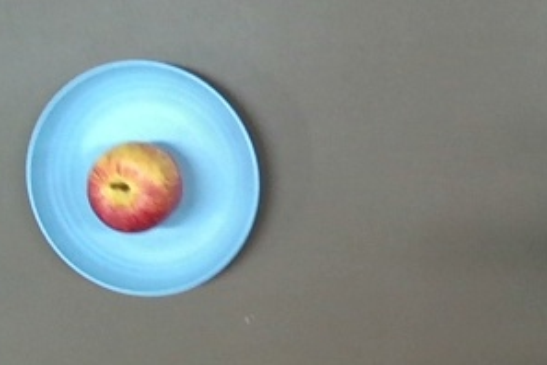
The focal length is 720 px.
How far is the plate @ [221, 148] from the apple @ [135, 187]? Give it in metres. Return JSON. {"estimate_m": 0.082}
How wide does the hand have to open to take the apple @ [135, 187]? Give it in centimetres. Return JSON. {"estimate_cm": 7.4}
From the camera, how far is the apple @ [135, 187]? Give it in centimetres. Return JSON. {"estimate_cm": 56.0}
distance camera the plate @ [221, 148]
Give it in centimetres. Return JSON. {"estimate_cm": 60.2}
